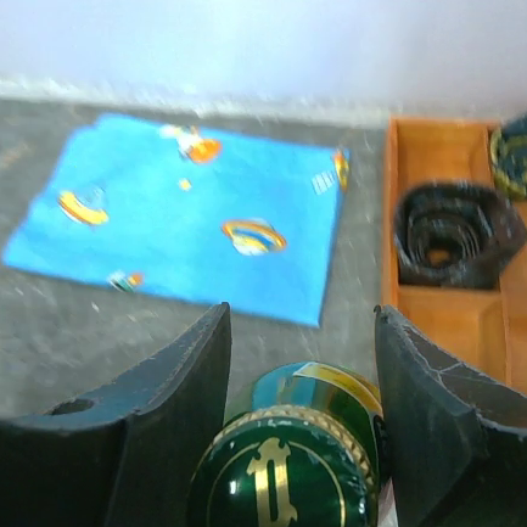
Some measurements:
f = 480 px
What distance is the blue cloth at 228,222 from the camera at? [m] 0.436 m.
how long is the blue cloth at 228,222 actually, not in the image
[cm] 28.3 cm.
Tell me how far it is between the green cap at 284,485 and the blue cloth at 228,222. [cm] 35.8 cm.
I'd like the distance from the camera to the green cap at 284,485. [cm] 9.5 cm.
